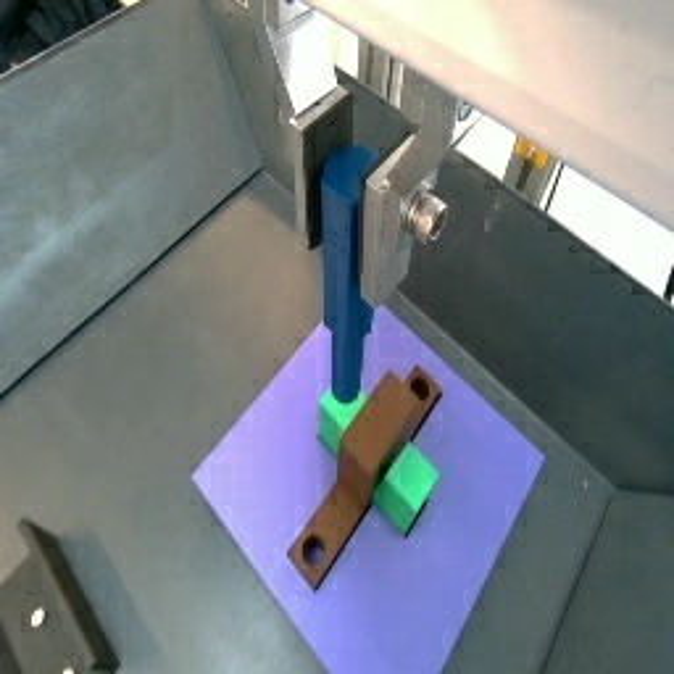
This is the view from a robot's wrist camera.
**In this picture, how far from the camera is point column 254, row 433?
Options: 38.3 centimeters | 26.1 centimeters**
38.3 centimeters

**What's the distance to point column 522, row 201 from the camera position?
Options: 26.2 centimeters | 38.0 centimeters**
38.0 centimeters

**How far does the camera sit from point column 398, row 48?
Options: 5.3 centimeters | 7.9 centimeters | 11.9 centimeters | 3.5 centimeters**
7.9 centimeters

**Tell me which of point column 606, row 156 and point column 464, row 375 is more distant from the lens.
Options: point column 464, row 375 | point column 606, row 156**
point column 464, row 375

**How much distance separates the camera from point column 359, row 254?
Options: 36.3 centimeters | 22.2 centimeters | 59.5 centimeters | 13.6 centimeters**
13.6 centimeters

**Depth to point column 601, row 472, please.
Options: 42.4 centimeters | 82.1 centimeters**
42.4 centimeters

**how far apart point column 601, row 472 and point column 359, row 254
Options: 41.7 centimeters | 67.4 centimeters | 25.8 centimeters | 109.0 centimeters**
41.7 centimeters

